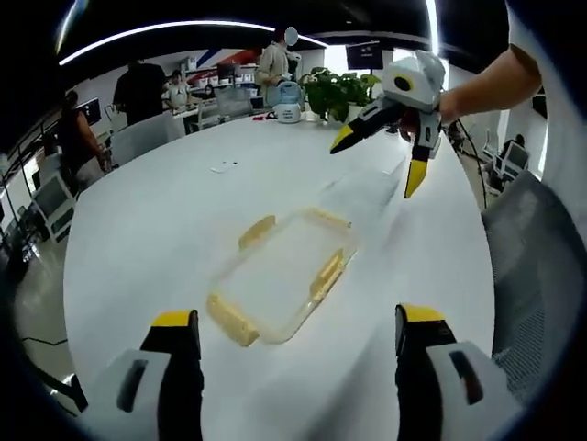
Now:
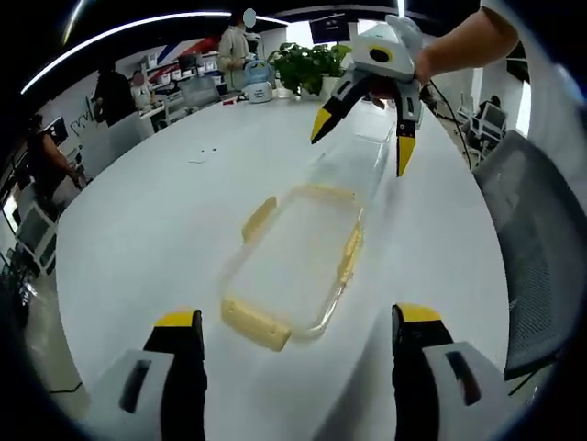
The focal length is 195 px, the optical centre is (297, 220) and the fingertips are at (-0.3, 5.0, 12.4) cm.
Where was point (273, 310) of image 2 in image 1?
[250, 312]
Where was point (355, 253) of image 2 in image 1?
[334, 275]
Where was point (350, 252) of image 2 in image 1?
[327, 274]
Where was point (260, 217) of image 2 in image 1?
[258, 231]
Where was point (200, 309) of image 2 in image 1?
[195, 308]
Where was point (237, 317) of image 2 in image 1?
[217, 309]
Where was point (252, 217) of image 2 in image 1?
[250, 230]
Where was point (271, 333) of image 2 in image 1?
[241, 330]
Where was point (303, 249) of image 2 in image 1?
[289, 265]
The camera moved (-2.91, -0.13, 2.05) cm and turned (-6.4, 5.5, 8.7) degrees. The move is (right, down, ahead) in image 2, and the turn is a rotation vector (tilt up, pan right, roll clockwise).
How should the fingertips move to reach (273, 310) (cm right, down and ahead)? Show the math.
In image 1: (250, 312)
Lens distortion: small
With the camera's turn undone = (250, 312) rotated by (6.4, -5.5, -8.7) degrees = (245, 296)
Disparity in x = 245 - 273 = -28 px
Pixels from centre = 245 - 297 = -52 px
Depth = (focal length * move right - pixels from centre * move ahead) / disparity = (195 * (-2.91) - (-52) * 2.05) / (-28) = (-567.45 - (-106.6)) / (-28) = -460.85 / (-28) = 16.5 cm
Right of the camera: about -2.2 cm
Down from the camera: about 8.4 cm
Offset = (right, down, depth) - fingertips = (-2.2, 8.4, 16.5) - (-0.3, 5.0, 12.4) = (-1.9, 3.4, 4.1) cm
If I closed now, would that point be between the fingertips? no
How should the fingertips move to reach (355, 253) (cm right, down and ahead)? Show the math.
In image 1: (334, 275)
Lens distortion: small
With the camera's turn undone = (334, 275) rotated by (6.4, -5.5, -8.7) degrees = (320, 247)
Disparity in x = 320 - 355 = -35 px
Pixels from centre = 320 - 297 = 23 px
Depth = (focal length * move right - pixels from centre * move ahead) / disparity = (195 * (-2.91) - 23 * 2.05) / (-35) = (-567.45 - 47.15) / (-35) = -614.6 / (-35) = 17.6 cm
Right of the camera: about 5.4 cm
Down from the camera: about 3.1 cm
Offset = (right, down, depth) - fingertips = (5.4, 3.1, 17.6) - (-0.3, 5.0, 12.4) = (5.7, -1.9, 5.2) cm
If I closed now, would that point be between the fingertips? no
